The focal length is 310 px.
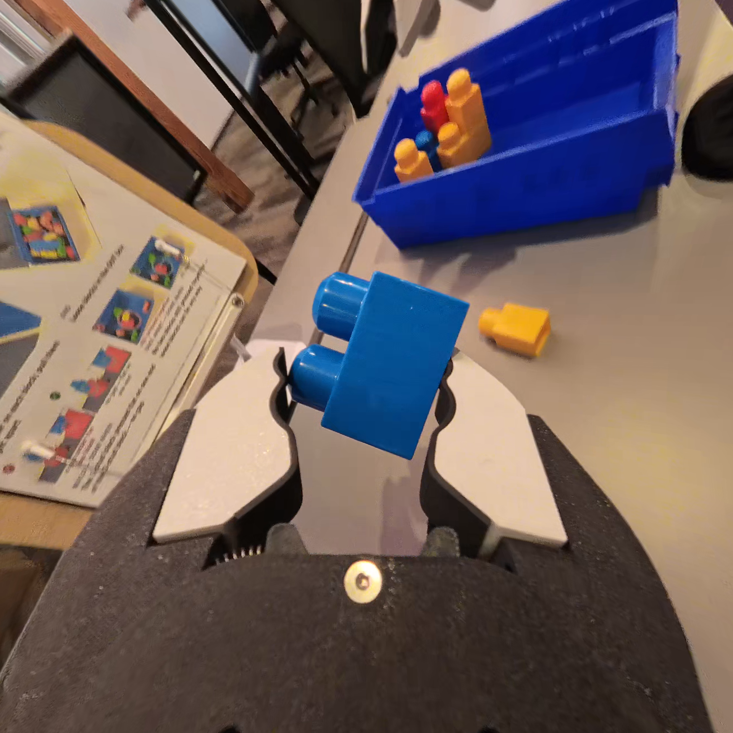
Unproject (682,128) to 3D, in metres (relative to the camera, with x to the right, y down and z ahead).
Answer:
(0.315, -0.237, 0.306)

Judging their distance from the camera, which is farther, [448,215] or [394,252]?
[394,252]

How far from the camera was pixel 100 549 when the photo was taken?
0.185ft

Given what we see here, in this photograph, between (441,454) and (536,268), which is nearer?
(441,454)

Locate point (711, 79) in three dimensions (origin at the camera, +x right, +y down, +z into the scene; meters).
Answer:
(0.350, -0.291, 0.311)

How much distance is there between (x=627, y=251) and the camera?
28.5 centimetres

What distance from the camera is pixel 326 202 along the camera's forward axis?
0.616 meters

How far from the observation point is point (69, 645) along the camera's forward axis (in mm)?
45

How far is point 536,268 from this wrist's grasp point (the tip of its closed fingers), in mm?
272

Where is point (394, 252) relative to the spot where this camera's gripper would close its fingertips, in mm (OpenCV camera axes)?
(43, -159, 306)

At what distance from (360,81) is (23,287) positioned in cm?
123.2

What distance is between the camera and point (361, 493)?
0.323 metres

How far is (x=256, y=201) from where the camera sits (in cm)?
274.7

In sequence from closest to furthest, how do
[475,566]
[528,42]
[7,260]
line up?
[475,566], [7,260], [528,42]

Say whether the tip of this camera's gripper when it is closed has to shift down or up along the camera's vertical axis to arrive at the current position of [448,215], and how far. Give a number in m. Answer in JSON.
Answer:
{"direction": "up", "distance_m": 0.169}

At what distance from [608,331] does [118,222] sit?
1.522 feet

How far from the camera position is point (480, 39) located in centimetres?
61.9

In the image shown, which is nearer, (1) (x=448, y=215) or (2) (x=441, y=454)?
(2) (x=441, y=454)

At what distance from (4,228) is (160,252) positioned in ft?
0.352

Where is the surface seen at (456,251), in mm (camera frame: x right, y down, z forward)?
(115, -146, 391)

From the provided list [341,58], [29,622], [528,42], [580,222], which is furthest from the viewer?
[29,622]

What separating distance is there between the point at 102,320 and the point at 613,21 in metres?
0.590

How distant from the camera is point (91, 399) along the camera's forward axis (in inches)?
11.02

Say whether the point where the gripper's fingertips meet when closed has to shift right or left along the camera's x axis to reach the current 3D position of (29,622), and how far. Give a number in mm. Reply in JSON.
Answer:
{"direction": "left", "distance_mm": 2154}

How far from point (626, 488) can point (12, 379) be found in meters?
0.485

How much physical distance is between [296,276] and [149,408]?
344 millimetres

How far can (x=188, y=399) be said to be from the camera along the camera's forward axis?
30.9 centimetres
